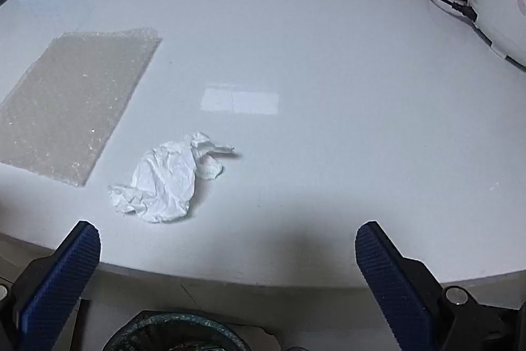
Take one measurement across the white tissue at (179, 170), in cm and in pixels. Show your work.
Actual size ≈ 8.4 cm
Opposite edges: (135, 212), (211, 141)
Size in the image = √((211 - 135)² + (212 - 141)²) = 104 px
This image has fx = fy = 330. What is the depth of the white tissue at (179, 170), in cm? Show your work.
Distance from the camera = focal length × actual size / size in the image = 330 × 8.4 / 104 = 26.7 cm
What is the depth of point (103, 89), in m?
0.34
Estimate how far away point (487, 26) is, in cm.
38.2
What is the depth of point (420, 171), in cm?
26.9
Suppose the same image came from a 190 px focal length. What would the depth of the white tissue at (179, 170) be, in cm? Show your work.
Distance from the camera = focal length × actual size / size in the image = 190 × 8.4 / 104 = 15.3 cm
